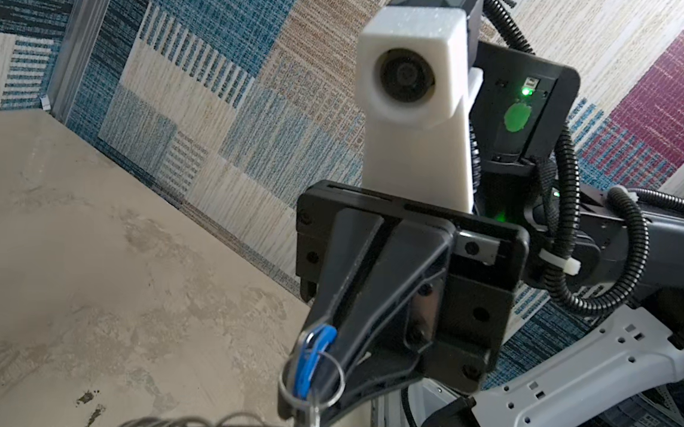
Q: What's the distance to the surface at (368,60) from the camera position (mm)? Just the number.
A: 146
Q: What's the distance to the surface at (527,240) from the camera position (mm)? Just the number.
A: 169
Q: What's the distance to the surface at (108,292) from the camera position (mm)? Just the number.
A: 456
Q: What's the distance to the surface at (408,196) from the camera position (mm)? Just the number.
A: 190
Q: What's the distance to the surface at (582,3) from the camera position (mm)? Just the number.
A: 590
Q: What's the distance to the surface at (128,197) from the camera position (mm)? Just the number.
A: 620
